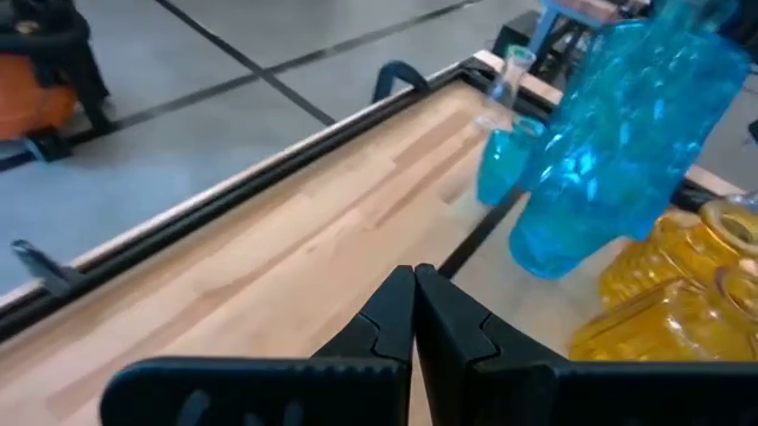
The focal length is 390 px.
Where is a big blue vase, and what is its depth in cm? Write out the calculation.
Pixel: (616, 130)
Endpoints: (559, 104), (680, 180)
Size in pixels = √((680 - 559)² + (180 - 104)²) = 143 px
Real size ≈ 6.9 cm
Depth = focal length · real size / size in pixels = 390 · 6.9 / 143 = 18.8 cm
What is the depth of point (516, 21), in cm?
222.4
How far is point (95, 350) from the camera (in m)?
0.337
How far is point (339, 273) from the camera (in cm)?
44.2
